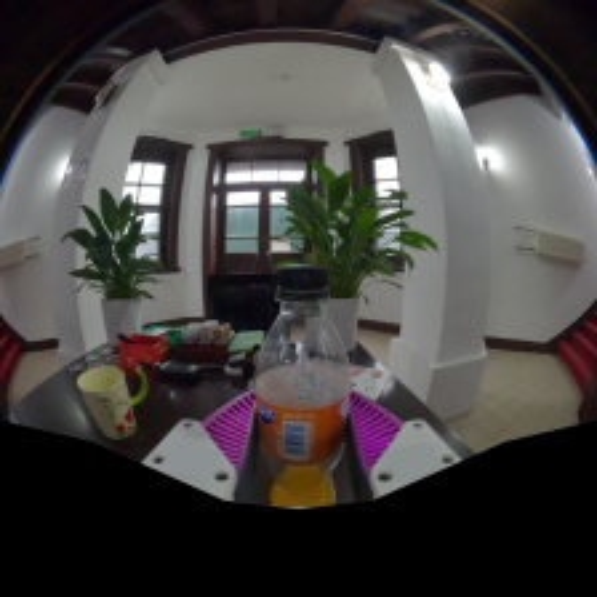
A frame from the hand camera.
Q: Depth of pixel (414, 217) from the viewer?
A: 117.5 cm
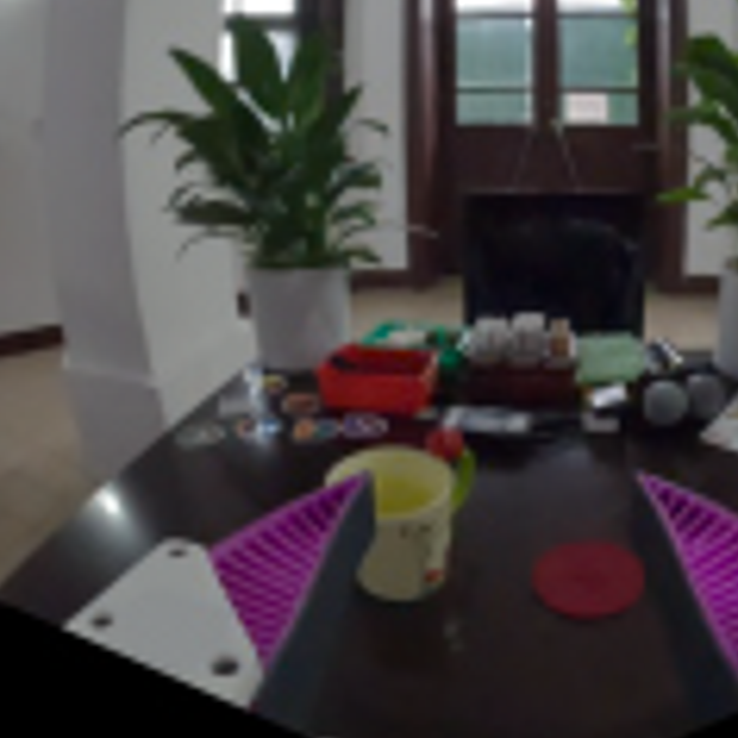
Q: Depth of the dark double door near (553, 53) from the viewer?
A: 303.9 cm
